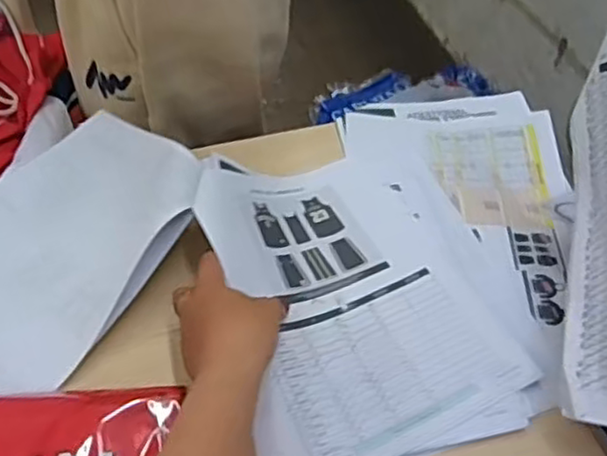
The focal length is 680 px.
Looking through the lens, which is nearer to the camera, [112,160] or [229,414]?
[229,414]

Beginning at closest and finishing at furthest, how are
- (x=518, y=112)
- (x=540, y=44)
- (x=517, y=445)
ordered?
(x=517, y=445) → (x=518, y=112) → (x=540, y=44)

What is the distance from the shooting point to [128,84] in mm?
769

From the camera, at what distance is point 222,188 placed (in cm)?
58.9

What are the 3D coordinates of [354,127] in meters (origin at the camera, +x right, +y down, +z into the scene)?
(0.053, -0.106, 0.716)

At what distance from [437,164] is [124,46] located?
1.182 ft

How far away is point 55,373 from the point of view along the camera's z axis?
1.719ft

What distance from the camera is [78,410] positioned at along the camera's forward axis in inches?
19.44

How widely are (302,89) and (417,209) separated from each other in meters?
1.32

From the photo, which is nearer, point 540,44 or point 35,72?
point 35,72

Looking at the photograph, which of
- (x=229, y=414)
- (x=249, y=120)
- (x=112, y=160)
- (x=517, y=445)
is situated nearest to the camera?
(x=229, y=414)

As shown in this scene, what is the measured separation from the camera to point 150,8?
2.300 feet

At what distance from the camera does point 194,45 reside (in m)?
0.72

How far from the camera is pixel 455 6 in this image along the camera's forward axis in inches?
79.59

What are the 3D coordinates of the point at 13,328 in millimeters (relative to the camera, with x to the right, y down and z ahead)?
(-235, 81, 552)

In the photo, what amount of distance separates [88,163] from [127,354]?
19.9 cm

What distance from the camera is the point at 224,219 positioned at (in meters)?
0.57

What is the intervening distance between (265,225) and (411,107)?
0.26 m

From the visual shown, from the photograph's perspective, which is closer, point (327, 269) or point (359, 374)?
point (359, 374)

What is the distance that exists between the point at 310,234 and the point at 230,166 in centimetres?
9.5

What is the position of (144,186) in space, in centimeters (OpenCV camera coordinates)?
(-13.8, -3.6, 58.6)

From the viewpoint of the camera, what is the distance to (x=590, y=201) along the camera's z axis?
1.672 feet

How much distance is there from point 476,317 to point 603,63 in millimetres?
221
